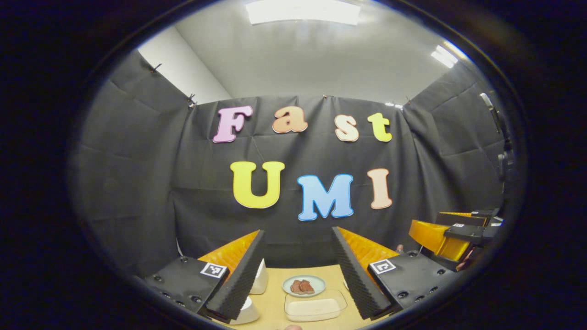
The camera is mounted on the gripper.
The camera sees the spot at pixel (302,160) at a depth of 940 millimetres.
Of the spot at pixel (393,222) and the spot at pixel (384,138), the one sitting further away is the spot at pixel (384,138).
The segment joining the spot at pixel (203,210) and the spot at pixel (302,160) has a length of 785 millimetres.
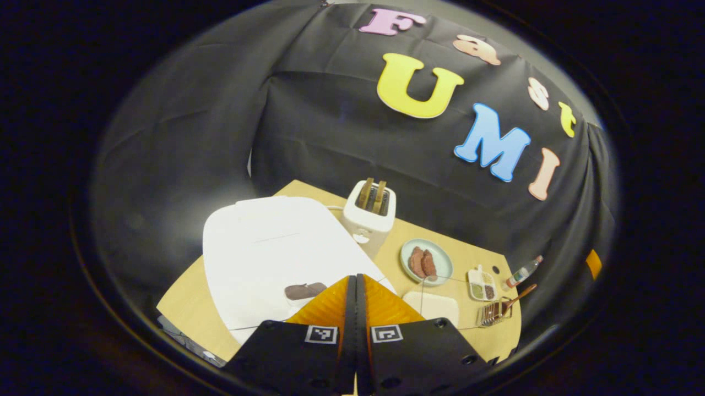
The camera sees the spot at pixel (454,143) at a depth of 621 millimetres.
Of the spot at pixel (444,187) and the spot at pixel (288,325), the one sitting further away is the spot at pixel (444,187).
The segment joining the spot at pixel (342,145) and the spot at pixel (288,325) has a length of 756 millimetres.
